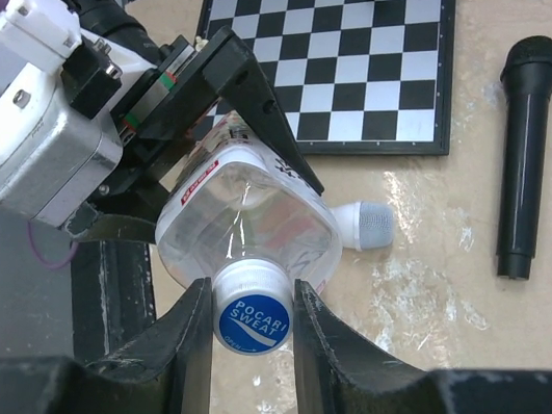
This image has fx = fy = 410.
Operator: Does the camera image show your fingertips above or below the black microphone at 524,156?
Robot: Below
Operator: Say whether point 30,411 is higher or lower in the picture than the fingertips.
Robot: Lower
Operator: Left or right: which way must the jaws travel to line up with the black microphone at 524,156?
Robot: Right
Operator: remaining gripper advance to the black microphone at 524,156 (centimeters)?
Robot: 21.2 cm
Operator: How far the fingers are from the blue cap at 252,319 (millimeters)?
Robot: 19 mm
